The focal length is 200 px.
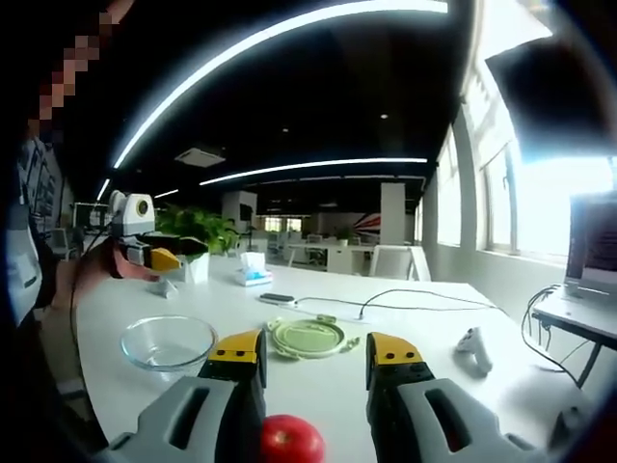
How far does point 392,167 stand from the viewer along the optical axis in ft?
14.741

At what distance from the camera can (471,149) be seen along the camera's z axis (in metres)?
1.632

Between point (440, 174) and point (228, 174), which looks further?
point (228, 174)

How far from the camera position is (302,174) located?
192.30 inches

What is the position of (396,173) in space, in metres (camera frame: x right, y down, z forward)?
(1.956, -1.628, 4.712)

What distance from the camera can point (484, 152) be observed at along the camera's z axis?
138.5 centimetres

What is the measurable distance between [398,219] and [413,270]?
3.618 metres

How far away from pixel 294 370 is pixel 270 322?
0.192 m

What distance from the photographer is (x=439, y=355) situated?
0.308 m

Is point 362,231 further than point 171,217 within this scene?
Yes

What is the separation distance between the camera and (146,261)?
0.197m

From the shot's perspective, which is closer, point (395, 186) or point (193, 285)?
point (193, 285)

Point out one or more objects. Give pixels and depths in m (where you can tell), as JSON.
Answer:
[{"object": "dark phone", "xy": [279, 299], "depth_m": 0.620}, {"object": "green lid", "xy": [308, 338], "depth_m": 0.403}, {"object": "tissue box", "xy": [254, 274], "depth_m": 0.798}, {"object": "tomato", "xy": [291, 439]}, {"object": "white controller", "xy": [471, 347], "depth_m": 0.276}, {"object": "white table", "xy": [415, 318], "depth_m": 0.511}]

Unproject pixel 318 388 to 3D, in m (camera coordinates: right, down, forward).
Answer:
(0.000, 0.225, 0.246)

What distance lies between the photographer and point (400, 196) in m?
5.089

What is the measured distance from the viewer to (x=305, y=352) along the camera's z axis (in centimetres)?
33.8

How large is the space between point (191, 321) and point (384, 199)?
5.319 meters

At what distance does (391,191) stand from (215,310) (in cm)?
533.9
